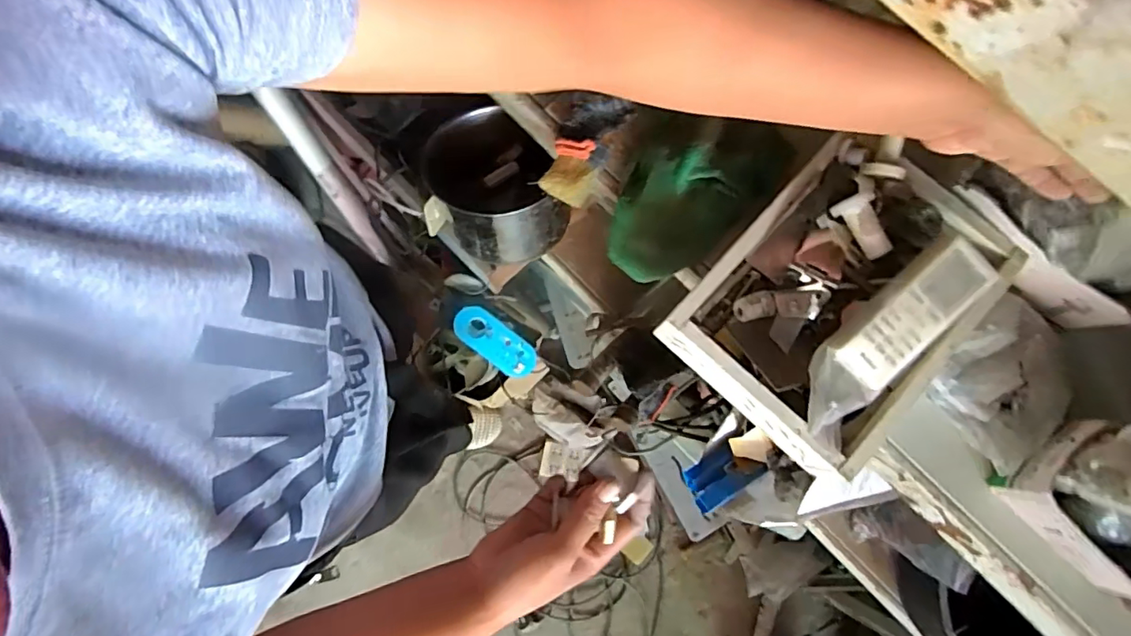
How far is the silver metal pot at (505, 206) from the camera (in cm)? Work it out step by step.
Edges: (457, 116), (538, 258)
Physical span ~ 23.0 cm
Apparent span = sqrt((538 - 457)**2 + (258 - 116)**2) = 163 px
Focal length ~ 550 px
Depth = focal length * physical span / apparent span = 550 * 23.0 / 163 = 77.6 cm
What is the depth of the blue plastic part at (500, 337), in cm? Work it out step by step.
Edges: (457, 312), (533, 371)
Physical span ~ 19.5 cm
Apparent span = sqrt((533 - 457)**2 + (371 - 312)**2) = 96 px
Depth = focal length * physical span / apparent span = 550 * 19.5 / 96 = 111.7 cm
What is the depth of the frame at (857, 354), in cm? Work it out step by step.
Edges: (949, 189), (744, 416)
Physical span ~ 24.6 cm
Apparent span = sqrt((949 - 744)**2 + (416 - 189)**2) = 306 px
Depth = focal length * physical span / apparent span = 550 * 24.6 / 306 = 44.2 cm
